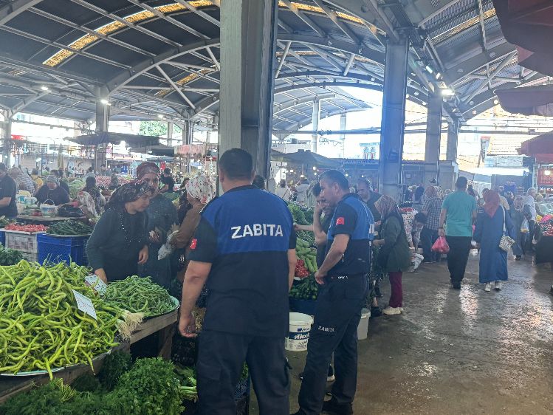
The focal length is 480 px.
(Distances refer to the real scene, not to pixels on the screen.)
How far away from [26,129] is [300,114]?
25223mm

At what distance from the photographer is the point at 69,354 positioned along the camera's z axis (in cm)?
254

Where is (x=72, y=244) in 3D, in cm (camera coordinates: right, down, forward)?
(-265, 48, 613)

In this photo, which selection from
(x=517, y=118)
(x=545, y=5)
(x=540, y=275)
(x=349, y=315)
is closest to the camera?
(x=545, y=5)

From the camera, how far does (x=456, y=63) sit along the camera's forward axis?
1814cm

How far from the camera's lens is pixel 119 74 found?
2115cm

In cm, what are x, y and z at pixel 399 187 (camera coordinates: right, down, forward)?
(322, -51, 1260)

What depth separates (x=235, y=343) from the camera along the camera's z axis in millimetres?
2616

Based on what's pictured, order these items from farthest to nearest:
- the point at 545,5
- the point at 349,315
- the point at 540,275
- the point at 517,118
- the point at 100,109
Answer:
the point at 517,118, the point at 100,109, the point at 540,275, the point at 349,315, the point at 545,5

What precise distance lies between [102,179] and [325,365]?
17166mm

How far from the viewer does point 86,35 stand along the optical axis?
54.9 feet

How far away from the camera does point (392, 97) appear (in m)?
12.6

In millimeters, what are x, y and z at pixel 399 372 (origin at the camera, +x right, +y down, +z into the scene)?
(1232, 1651, 4819)

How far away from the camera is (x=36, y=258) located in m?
6.52

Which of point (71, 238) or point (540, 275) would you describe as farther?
point (540, 275)

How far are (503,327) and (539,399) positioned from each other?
228cm

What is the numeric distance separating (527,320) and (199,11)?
13190mm

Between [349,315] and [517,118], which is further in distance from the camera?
[517,118]

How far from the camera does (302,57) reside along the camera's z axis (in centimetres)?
2035

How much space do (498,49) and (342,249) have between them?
1651 cm

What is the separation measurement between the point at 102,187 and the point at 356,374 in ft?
40.5

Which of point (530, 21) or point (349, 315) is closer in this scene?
point (530, 21)

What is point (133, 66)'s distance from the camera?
2066cm
